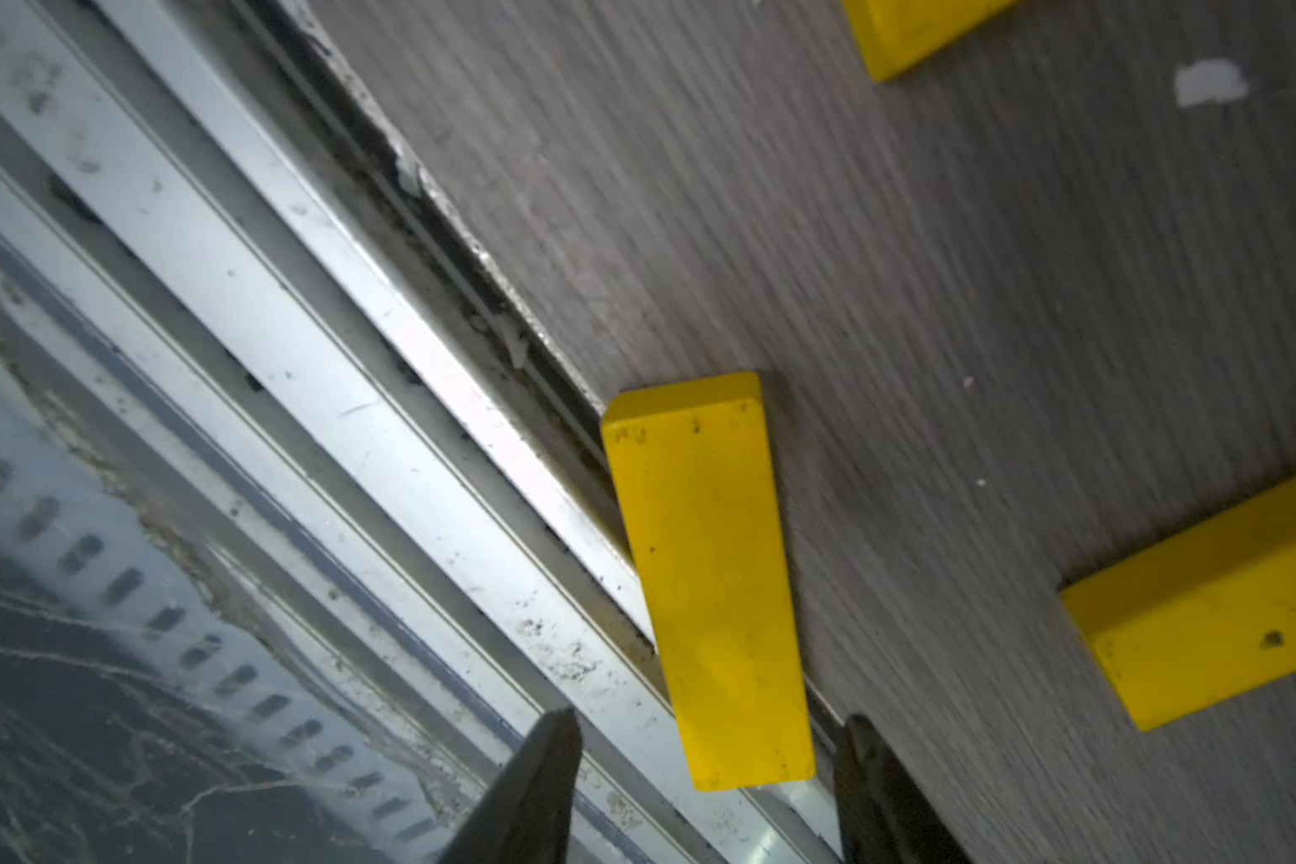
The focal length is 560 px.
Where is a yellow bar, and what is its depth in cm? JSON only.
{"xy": [687, 437], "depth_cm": 9.9}
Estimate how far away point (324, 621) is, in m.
0.140
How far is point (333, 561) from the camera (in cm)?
13.3
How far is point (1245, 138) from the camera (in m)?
0.089
